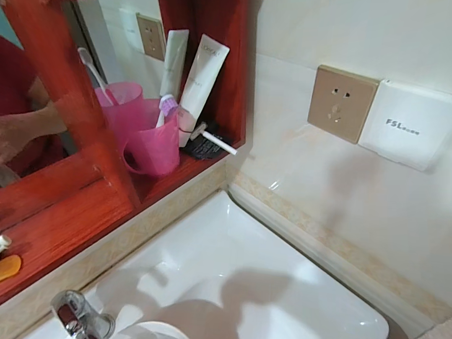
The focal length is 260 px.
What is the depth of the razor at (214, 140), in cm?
47.3
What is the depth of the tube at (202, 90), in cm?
44.9
